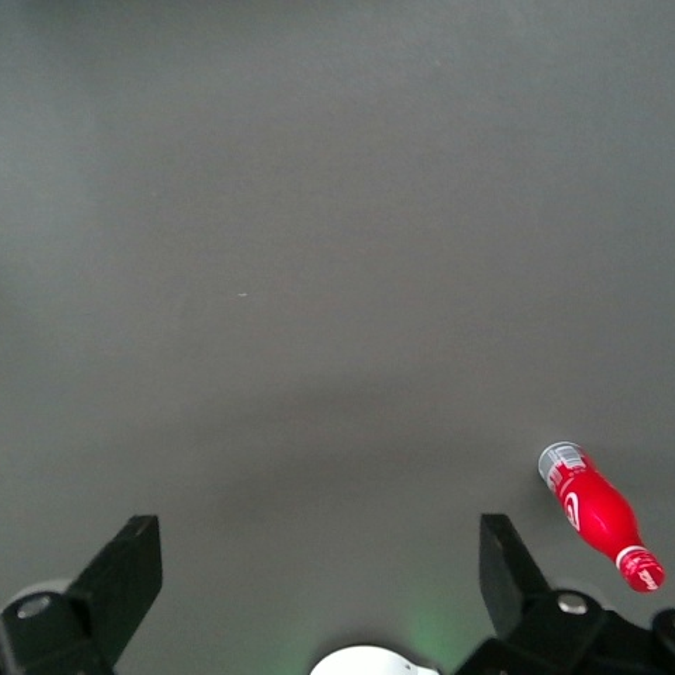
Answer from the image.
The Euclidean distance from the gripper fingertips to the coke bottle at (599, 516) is 0.39 m.
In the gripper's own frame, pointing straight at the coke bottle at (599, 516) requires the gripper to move down.
